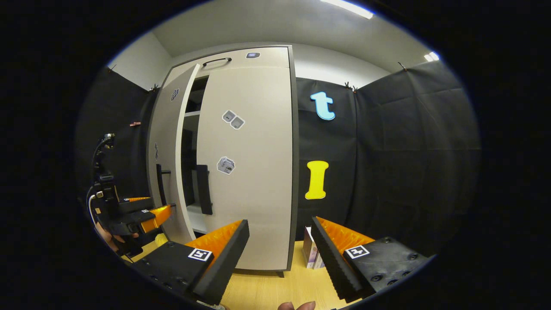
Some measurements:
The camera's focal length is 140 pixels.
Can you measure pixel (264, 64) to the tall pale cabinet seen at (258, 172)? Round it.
around 39 cm
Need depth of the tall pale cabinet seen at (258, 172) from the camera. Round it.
around 33 cm
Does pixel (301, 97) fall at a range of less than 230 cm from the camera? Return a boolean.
true
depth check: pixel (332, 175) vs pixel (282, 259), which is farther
pixel (332, 175)
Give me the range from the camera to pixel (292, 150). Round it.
around 34 cm
